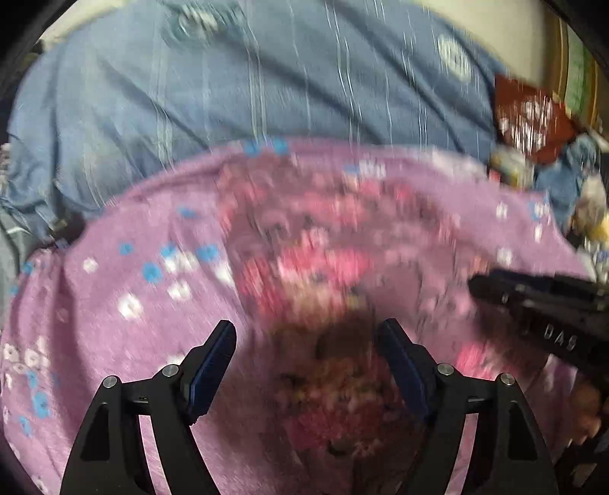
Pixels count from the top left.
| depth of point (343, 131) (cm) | 35.0 |
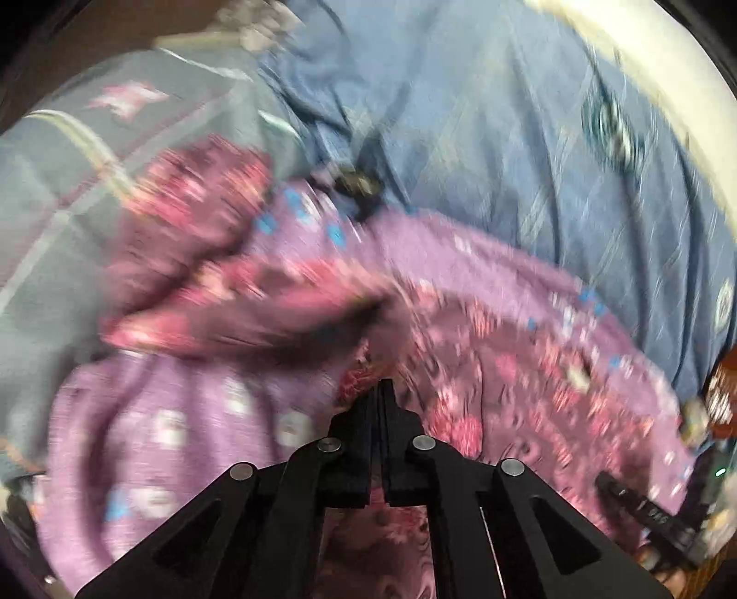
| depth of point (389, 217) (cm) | 36.1 |
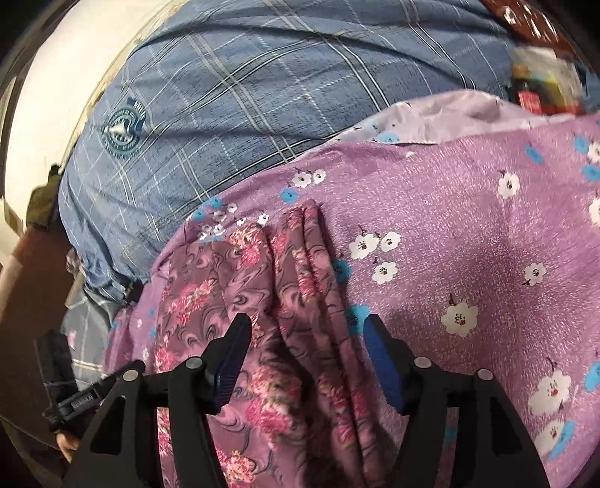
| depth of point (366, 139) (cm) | 25.2 |
